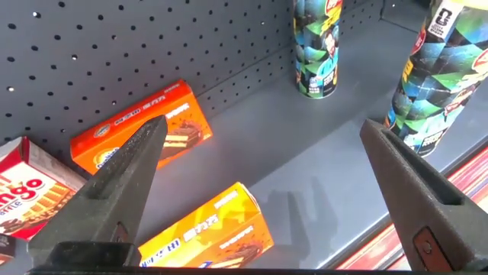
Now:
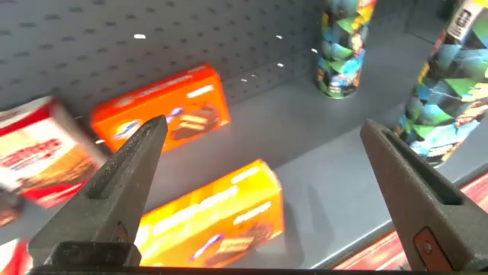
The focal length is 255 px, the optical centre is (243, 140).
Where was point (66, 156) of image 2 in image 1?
[49, 194]
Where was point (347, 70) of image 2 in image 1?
[323, 71]
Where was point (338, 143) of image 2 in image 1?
[322, 145]
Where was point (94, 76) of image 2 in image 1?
[66, 110]
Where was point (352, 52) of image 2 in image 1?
[326, 53]
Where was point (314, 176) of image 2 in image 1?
[300, 183]
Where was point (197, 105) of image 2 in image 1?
[176, 124]
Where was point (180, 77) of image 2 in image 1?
[155, 98]
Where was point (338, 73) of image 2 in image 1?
[315, 75]
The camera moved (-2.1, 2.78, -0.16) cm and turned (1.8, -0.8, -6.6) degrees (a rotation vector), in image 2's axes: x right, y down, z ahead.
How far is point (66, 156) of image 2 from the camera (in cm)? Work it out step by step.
In image 1: (49, 194)
Lens distortion: small
Without the rotation = (49, 194) rotated by (-1.8, 0.8, 6.6) degrees = (48, 179)
Parallax in y = 179 - 156 = 23 px
Pixels from centre = 179 - 140 = 39 px
Depth = (focal length * move down - pixels from centre * move ahead) / parallax = (255 * 2.78 - 39 * (-0.16)) / 23 = (708.9 - (-6.24)) / 23 = 715.14 / 23 = 31.1 cm
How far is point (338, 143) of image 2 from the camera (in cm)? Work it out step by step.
In image 1: (322, 145)
Lens distortion: small
Without the rotation = (322, 145) rotated by (-1.8, 0.8, 6.6) degrees = (324, 162)
Parallax in y = 162 - 143 = 19 px
Pixels from centre = 162 - 140 = 22 px
Depth = (focal length * move down - pixels from centre * move ahead) / parallax = (255 * 2.78 - 22 * (-0.16)) / 19 = (708.9 - (-3.52)) / 19 = 712.42 / 19 = 37.5 cm
